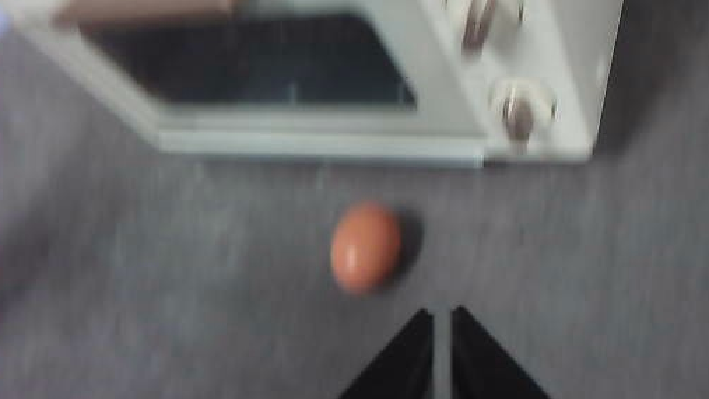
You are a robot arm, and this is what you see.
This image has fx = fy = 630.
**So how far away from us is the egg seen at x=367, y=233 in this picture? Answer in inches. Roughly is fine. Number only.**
15

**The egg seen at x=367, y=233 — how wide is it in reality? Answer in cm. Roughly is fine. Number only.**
4

